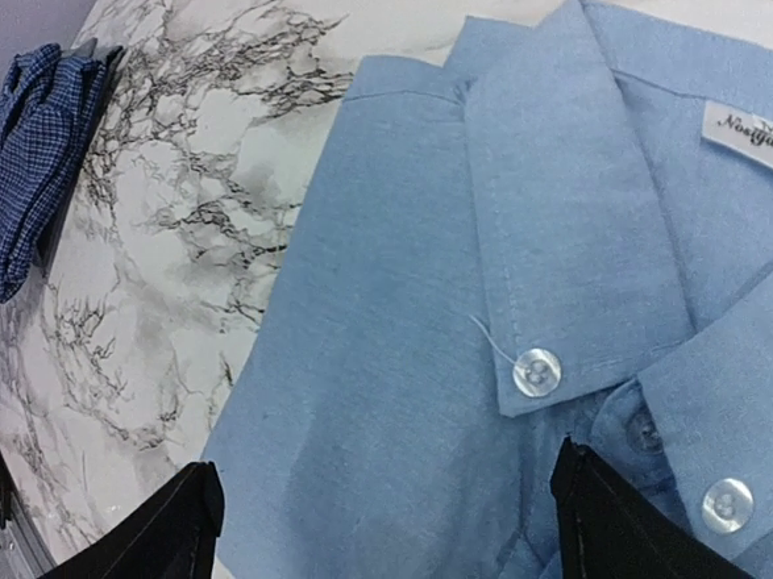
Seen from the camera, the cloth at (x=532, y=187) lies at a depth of 4.3 in.
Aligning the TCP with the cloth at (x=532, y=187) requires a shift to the right.
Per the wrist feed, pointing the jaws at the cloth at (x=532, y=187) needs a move up.
